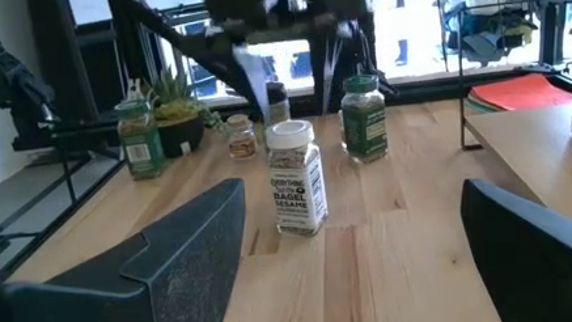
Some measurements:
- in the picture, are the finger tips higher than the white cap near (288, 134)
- No.
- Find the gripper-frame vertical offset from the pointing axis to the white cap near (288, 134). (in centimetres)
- Down 9 cm.
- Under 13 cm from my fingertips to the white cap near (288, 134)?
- No.
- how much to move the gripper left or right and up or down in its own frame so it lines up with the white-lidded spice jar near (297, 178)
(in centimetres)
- Left 3 cm; down 13 cm.
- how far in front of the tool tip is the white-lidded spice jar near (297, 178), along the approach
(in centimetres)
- 26 cm.
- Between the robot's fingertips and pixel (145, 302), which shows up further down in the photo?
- Pixel (145, 302).
